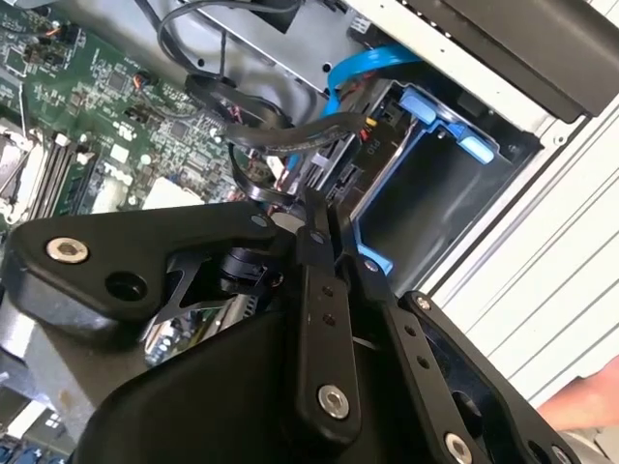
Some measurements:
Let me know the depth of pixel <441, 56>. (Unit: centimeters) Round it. Roughly 15 cm.
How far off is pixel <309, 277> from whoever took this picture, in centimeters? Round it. Roughly 10 cm.
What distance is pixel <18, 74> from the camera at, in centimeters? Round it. Roughly 31 cm.
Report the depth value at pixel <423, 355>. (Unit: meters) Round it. Roughly 0.09 m.
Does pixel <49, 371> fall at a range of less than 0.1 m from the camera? Yes.
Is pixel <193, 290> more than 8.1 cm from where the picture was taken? Yes.
